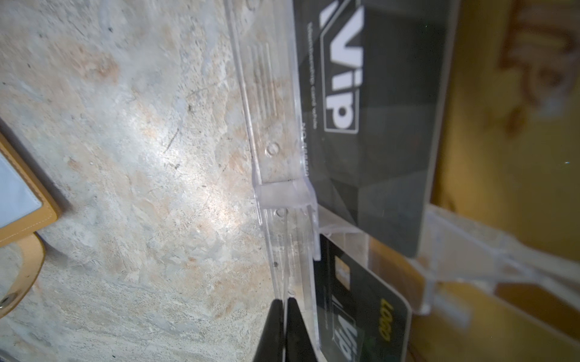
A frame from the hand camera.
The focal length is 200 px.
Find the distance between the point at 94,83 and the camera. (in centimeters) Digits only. 11.5
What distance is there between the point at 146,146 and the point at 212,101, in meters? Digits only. 0.051
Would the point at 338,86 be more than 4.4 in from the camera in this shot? Nope
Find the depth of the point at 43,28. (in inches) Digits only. 4.2
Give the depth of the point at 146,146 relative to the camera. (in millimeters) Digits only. 125
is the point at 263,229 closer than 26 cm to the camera Yep
